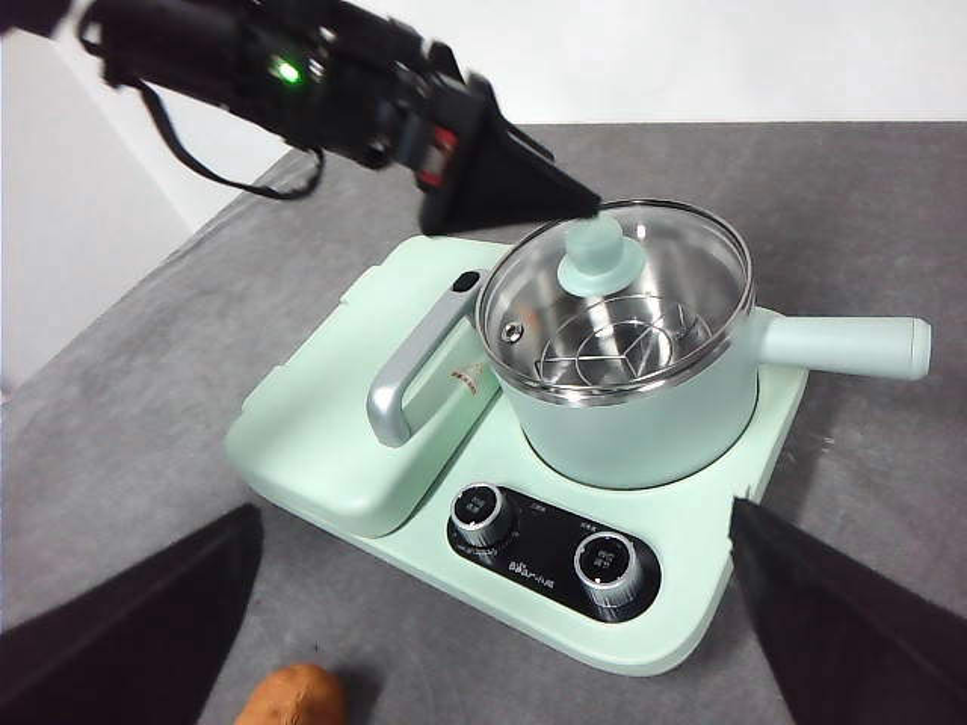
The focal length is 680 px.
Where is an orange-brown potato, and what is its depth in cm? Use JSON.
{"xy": [299, 694], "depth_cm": 38.8}
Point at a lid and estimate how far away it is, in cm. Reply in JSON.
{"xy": [606, 308], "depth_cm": 38.5}
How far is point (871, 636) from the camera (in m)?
0.082
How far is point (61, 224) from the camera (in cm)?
134.2
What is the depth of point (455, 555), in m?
0.404
